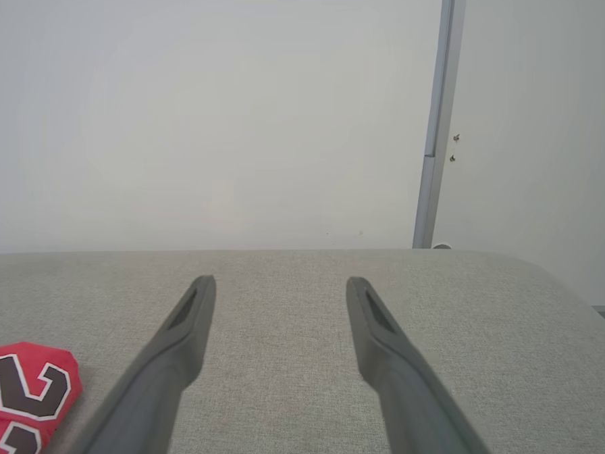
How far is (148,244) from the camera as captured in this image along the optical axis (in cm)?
67.3

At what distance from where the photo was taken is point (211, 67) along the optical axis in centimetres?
53.7

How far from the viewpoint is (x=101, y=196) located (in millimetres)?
629

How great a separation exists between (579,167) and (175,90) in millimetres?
756

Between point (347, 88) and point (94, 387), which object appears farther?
point (347, 88)

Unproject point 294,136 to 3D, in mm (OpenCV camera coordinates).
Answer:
(-15, -158, 589)

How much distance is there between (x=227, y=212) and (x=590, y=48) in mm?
692

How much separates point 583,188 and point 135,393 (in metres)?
0.849

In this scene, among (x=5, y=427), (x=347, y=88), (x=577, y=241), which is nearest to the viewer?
(x=5, y=427)

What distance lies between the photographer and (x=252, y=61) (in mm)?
535

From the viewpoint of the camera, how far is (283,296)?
1.197 ft

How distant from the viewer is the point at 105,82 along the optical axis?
21.28 inches

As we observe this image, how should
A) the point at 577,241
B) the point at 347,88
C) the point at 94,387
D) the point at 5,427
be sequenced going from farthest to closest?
the point at 577,241 → the point at 347,88 → the point at 94,387 → the point at 5,427

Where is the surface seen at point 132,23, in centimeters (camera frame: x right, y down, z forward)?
(-27.0, -32.2, 50.3)

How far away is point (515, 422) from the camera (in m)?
0.240

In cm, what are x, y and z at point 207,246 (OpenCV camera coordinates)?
(-19.6, 4.2, 67.6)

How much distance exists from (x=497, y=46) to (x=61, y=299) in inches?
29.61

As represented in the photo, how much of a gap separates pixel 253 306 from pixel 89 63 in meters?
0.503

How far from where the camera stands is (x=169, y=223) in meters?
0.654

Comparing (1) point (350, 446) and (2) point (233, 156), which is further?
(2) point (233, 156)

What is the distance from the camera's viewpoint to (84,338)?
307mm

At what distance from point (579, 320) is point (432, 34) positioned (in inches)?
17.18

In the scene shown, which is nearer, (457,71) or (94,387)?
(94,387)
